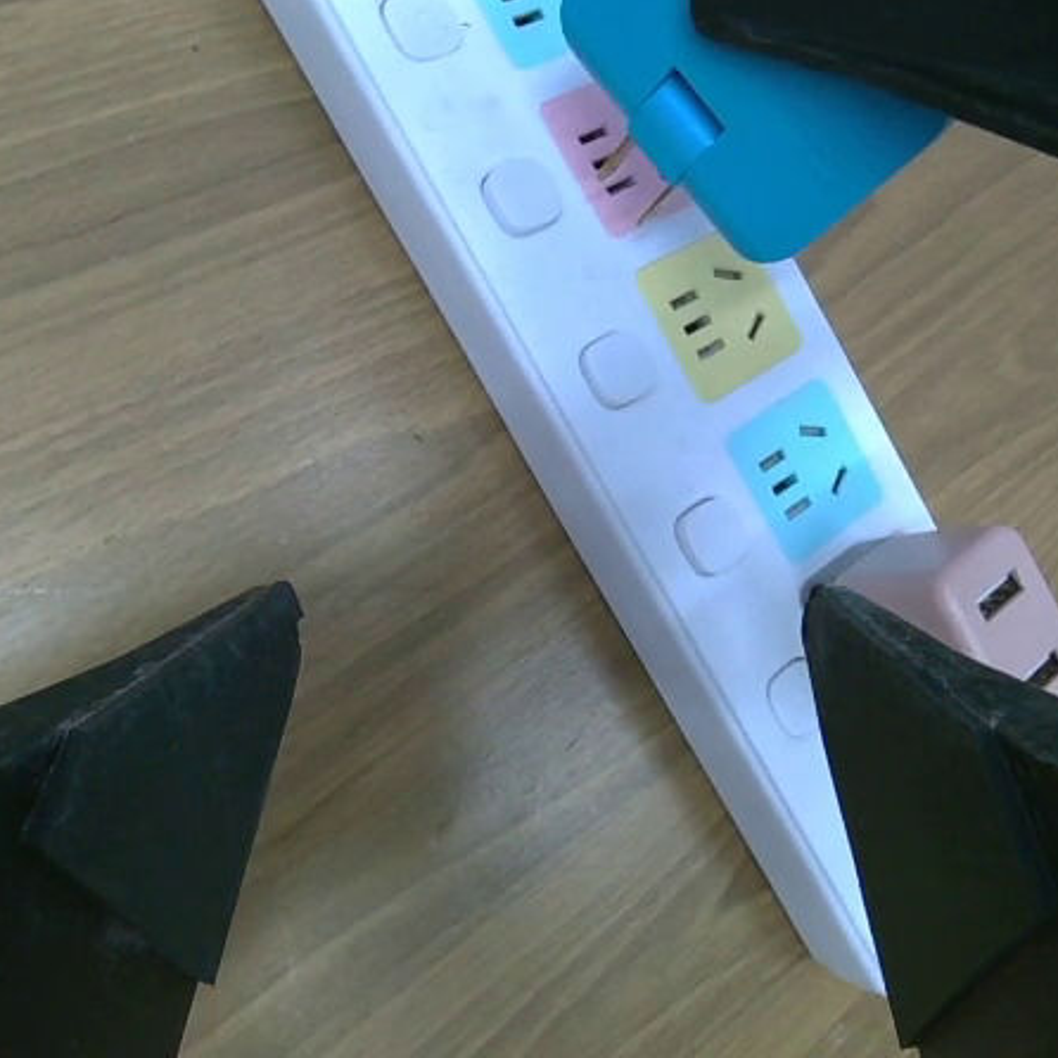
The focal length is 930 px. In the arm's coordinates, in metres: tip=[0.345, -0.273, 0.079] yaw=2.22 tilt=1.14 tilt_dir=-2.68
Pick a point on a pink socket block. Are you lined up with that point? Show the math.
Pink socket block: pixel (589, 126)
Spot straight below the gripper: (449, 631)
Error right in the picture ≈ 0.019 m
Error up in the picture ≈ 0.109 m
Picture right, in the arm's axes = (cos(yaw), sin(yaw)) = (cos(2.22), sin(2.22)) = (-0.605, 0.797)
Picture up, in the arm's axes = (-sin(yaw), cos(yaw)) = (-0.797, -0.605)
Move = error right · picture right + error up · picture up = 0.019 · (-0.605, 0.797) + 0.109 · (-0.797, -0.605) = (-0.098, -0.051) m
New position = tip + move = (0.345, -0.273) + (-0.098, -0.051) = (0.247, -0.324) m
Distance to move = √((-0.098)² + (-0.051)²) = 0.110 m
Lined up (within 0.02 m)? 0.110 ≥ 0.02, so no
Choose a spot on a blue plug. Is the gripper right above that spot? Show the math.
Blue plug: pixel (779, 145)
Spot straight below the gripper: (449, 631)
Error right in the picture ≈ 0.032 m
Error up in the picture ≈ 0.077 m
Picture right, in the arm's axes = (cos(yaw), sin(yaw)) = (cos(2.22), sin(2.22)) = (-0.605, 0.797)
Picture up, in the arm's axes = (-sin(yaw), cos(yaw)) = (-0.797, -0.605)
Move = error right · picture right + error up · picture up = 0.032 · (-0.605, 0.797) + 0.077 · (-0.797, -0.605) = (-0.081, -0.021) m
New position = tip + move = (0.345, -0.273) + (-0.081, -0.021) = (0.264, -0.294) m
Distance to move = √((-0.081)² + (-0.021)²) = 0.084 m
Lined up (within 0.02 m)? 0.084 ≥ 0.02, so no
